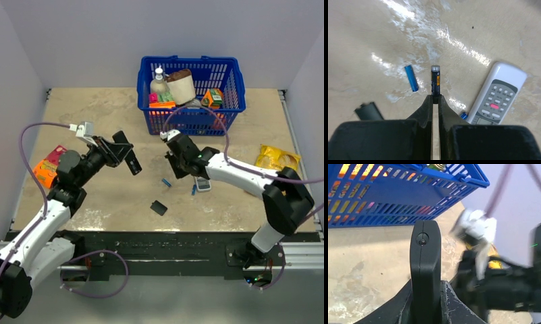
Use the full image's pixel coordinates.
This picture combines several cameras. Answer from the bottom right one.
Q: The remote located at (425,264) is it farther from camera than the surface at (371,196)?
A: No.
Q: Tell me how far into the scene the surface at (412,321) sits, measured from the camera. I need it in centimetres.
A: 10.8 cm.
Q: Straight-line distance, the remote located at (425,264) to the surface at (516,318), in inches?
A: 26.9 in.
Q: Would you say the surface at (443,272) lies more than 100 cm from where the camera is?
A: No.
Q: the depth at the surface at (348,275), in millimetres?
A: 385 mm.
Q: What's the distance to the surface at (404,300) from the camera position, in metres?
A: 0.106 m.
